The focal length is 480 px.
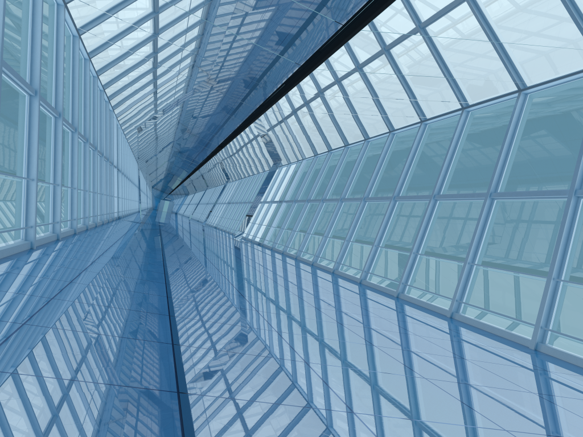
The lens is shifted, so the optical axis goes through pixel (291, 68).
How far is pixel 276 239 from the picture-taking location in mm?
21521

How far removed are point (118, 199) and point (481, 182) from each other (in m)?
30.1

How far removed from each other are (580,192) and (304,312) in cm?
451

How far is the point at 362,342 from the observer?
15.7ft

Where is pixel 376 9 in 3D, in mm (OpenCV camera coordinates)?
(1069, -741, 6053)

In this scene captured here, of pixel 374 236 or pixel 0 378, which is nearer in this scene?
pixel 0 378

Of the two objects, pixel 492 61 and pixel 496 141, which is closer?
pixel 492 61

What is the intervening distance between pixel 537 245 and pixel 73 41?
4291 cm

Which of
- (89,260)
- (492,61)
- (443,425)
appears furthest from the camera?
(492,61)

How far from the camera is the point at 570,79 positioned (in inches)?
350

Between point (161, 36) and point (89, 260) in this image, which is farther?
point (161, 36)

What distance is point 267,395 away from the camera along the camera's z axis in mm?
2781

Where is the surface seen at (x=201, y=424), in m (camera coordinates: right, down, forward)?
(-0.42, 1.64, 2.22)

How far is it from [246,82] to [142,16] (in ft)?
8.37

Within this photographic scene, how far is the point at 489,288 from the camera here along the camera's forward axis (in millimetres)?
38113

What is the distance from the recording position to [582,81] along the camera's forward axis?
4901 centimetres

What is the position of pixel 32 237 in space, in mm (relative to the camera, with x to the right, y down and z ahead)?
(-3781, 2473, 7043)

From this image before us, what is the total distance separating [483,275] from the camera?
1497 inches

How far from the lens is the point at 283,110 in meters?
11.8

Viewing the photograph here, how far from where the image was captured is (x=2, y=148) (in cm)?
2049

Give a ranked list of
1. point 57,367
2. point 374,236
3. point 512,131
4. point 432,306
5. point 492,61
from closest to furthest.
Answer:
point 57,367 → point 492,61 → point 432,306 → point 512,131 → point 374,236

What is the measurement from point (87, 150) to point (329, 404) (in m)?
11.8

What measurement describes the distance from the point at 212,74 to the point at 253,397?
8.24 metres
